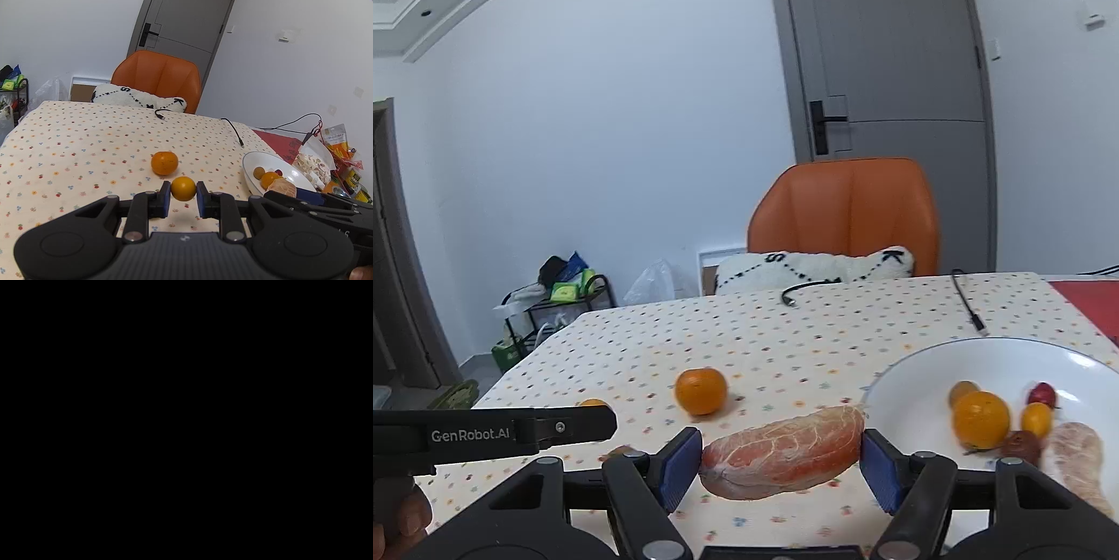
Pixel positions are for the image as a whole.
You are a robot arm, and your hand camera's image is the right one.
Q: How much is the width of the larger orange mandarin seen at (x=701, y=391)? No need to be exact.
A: 0.04 m
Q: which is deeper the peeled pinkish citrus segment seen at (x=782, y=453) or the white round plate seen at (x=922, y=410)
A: the white round plate
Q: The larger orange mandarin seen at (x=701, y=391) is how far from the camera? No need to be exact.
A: 0.30 m
